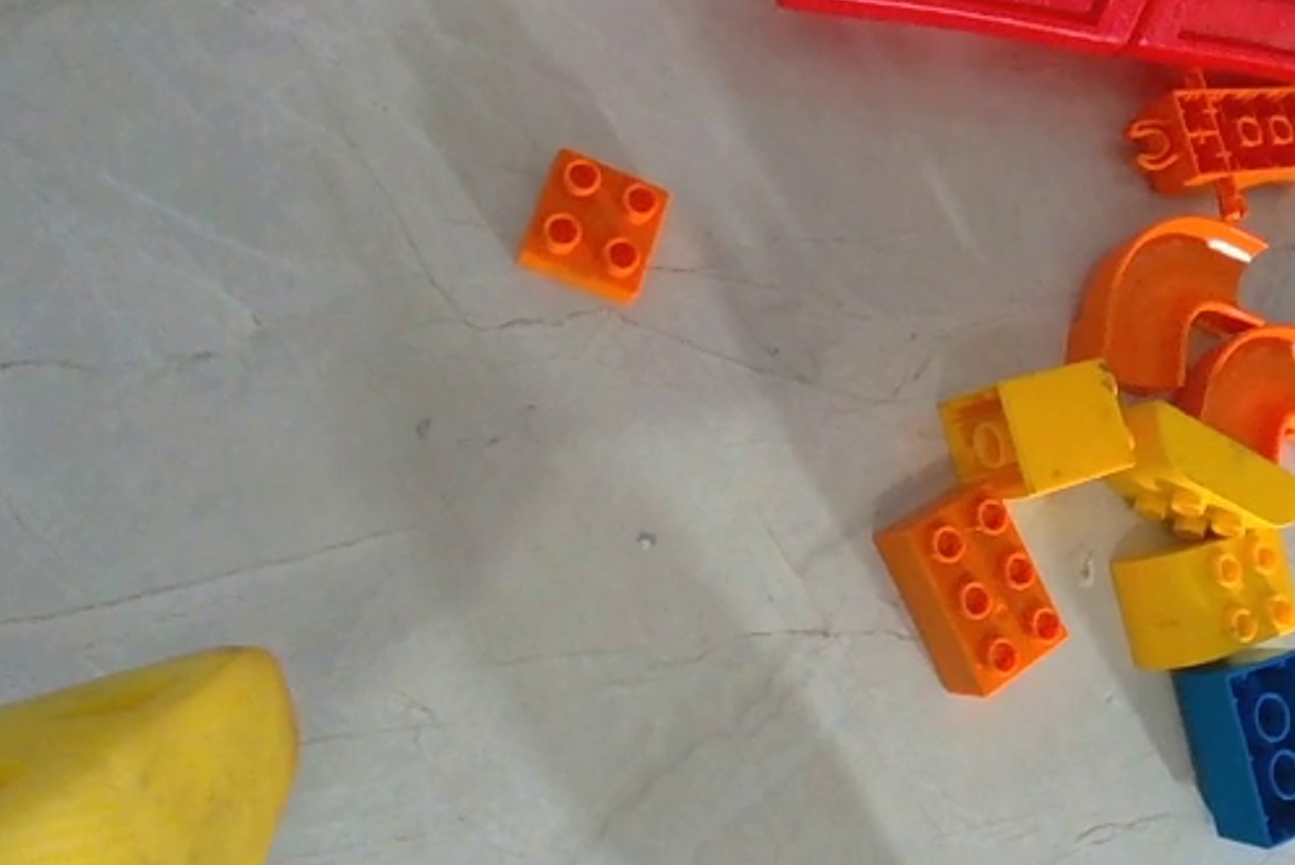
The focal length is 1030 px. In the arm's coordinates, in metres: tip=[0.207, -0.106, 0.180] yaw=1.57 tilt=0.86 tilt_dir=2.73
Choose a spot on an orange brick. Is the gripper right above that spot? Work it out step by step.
Orange brick: at (962, 571)
Going straight down, the gripper lands at: (499, 672)
Offset right in the picture ≈ 0.114 m
Offset up in the picture ≈ 0.025 m
Picture right, in the arm's axes = (cos(yaw), sin(yaw)) = (cos(1.57), sin(1.57)) = (0.001, 1.000)
Picture up, in the arm's axes = (-sin(yaw), cos(yaw)) = (-1.000, 0.001)
Move = offset right * picture right + offset up * picture up = 0.114 * (0.001, 1.000) + 0.025 * (-1.000, 0.001) = (-0.025, 0.114) m
New position = tip + move = (0.207, -0.106) + (-0.025, 0.114) = (0.182, 0.008) m
Distance to move = sqrt((-0.025)^2 + 0.114^2) = 0.117 m
Lined up (within 0.02 m)? 0.117 >= 0.02, so no
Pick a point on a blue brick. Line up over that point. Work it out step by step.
Blue brick: at (1246, 704)
Going straight down, the gripper lands at: (499, 672)
Offset right in the picture ≈ 0.207 m
Offset up in the picture ≈ -0.011 m
Picture right, in the arm's axes = (cos(yaw), sin(yaw)) = (cos(1.57), sin(1.57)) = (0.001, 1.000)
Picture up, in the arm's axes = (-sin(yaw), cos(yaw)) = (-1.000, 0.001)
Move = offset right * picture right + offset up * picture up = 0.207 * (0.001, 1.000) + (-0.011) * (-1.000, 0.001) = (0.011, 0.207) m
New position = tip + move = (0.207, -0.106) + (0.011, 0.207) = (0.218, 0.101) m
Distance to move = sqrt(0.011^2 + 0.207^2) = 0.207 m
Lined up before moving (within 0.02 m)? 0.207 >= 0.02, so no
